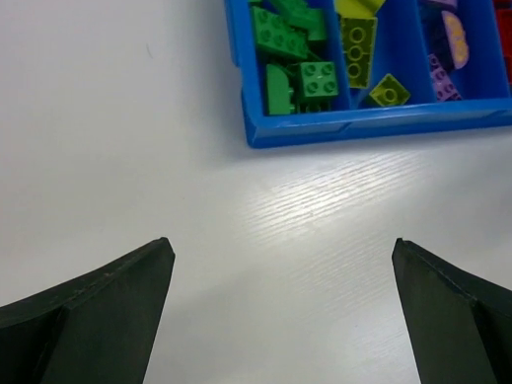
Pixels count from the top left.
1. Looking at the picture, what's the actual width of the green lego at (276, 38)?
3.2 cm
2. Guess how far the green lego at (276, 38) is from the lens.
32.5 cm
